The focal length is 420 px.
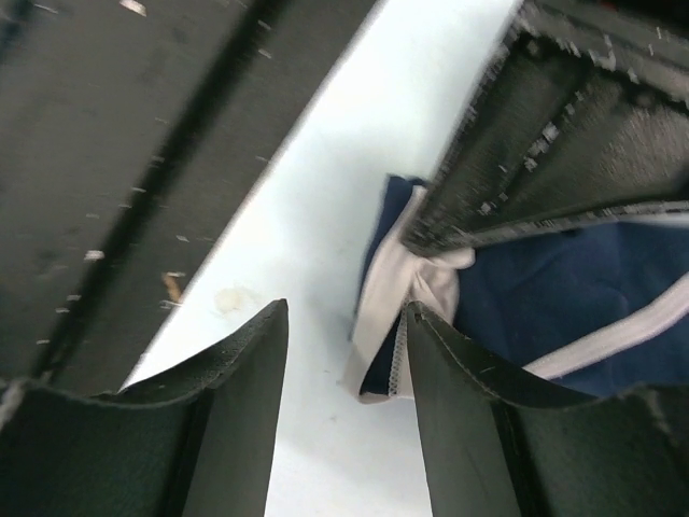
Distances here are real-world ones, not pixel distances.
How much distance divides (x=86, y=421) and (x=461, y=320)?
149 millimetres

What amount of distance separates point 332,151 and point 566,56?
85mm

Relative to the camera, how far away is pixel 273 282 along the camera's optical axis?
17.6cm

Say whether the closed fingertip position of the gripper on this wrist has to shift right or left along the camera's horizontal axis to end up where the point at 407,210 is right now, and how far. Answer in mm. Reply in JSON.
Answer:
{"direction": "right", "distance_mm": 23}

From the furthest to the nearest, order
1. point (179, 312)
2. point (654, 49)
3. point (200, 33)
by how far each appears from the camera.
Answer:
point (179, 312) > point (200, 33) > point (654, 49)

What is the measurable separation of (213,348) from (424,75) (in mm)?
125

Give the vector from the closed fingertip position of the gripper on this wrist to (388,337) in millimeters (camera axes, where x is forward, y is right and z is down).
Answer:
(25, 17, 15)

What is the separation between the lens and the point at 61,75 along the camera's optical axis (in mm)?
146

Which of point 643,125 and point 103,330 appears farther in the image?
point 103,330

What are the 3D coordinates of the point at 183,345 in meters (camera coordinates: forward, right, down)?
(0.179, -0.071, 0.036)

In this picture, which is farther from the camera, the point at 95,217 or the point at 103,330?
the point at 103,330

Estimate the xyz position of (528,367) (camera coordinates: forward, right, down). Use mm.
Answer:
(159, 68, 40)

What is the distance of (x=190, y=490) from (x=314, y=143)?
12.8cm

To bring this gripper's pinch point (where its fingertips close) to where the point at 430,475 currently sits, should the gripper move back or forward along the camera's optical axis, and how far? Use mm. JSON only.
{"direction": "back", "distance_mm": 44}

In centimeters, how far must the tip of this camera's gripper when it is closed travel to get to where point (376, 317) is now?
2.6

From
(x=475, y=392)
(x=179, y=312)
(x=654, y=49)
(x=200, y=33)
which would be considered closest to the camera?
(x=475, y=392)

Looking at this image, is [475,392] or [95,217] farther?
[95,217]

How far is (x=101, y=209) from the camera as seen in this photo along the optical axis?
16.0cm

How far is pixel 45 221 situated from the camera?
0.521 ft

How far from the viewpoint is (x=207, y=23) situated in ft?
0.482

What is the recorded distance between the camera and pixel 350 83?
158 millimetres

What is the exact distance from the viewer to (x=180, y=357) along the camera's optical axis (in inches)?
7.13

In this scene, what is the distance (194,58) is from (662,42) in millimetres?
140

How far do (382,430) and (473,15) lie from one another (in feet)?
0.590

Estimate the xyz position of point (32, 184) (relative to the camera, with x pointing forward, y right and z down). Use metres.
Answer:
(0.155, -0.118, -0.029)

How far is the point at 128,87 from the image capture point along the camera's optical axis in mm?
150

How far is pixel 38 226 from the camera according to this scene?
159mm
